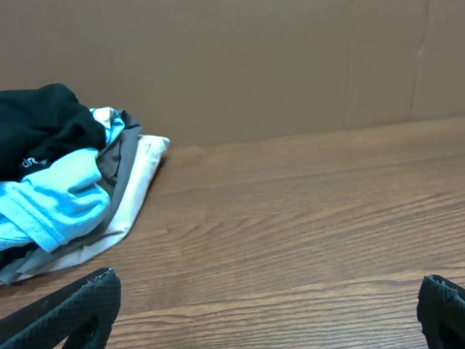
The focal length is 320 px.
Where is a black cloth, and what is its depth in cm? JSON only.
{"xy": [25, 126], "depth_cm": 33.8}
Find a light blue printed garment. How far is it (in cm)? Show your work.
Position in the image: (45, 208)
Endpoints: (22, 179), (48, 251)
Span in the image = √((48 - 22)² + (251 - 179)²) = 77 px
Physical span ≈ 7.5 cm
Distance from the camera = focal length · physical span / span in the image = 320 · 7.5 / 77 = 31.2 cm
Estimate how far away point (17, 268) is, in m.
0.313
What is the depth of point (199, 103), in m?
0.576
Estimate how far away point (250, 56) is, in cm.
54.8
